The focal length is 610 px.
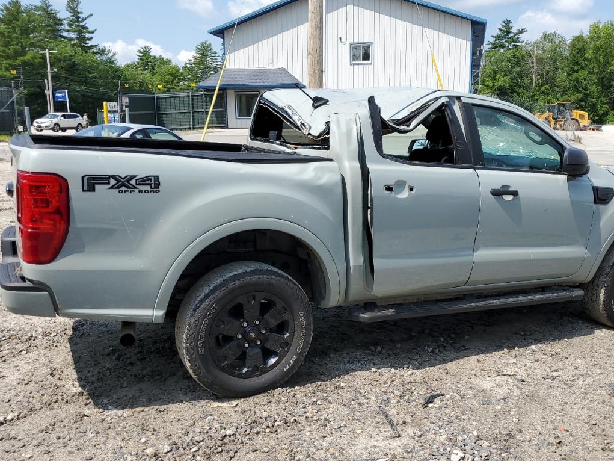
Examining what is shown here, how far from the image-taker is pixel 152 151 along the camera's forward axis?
3414 millimetres

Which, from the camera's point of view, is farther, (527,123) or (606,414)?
(527,123)

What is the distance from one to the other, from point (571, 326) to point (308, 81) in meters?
5.95

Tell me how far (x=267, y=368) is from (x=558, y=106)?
170 feet

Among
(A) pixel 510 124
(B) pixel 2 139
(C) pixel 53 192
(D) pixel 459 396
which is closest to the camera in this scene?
(C) pixel 53 192

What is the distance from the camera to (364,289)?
13.3 ft

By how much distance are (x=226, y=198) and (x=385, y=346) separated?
1.89 meters

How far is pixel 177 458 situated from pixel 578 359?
2981 millimetres

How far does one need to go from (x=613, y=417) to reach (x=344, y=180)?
2163 mm

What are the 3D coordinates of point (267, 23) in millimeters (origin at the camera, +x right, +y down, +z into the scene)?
(-2125, -11323, 33940)

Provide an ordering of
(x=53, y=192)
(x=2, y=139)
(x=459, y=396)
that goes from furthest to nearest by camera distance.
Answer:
1. (x=2, y=139)
2. (x=459, y=396)
3. (x=53, y=192)

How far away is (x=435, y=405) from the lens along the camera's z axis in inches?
145

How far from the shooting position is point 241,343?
12.0 ft

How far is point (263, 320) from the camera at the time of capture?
146 inches

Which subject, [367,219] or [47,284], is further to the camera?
[367,219]

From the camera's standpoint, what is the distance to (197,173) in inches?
136

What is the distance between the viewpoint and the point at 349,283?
3.99 meters

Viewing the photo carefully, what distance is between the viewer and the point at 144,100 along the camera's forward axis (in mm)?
43890

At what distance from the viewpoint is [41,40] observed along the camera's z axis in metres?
68.5

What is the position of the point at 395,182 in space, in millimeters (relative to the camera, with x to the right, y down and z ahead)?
(575, -314, 3964)

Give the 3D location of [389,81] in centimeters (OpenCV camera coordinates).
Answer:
(438, -783, 3222)

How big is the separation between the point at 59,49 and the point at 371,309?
71.0 metres
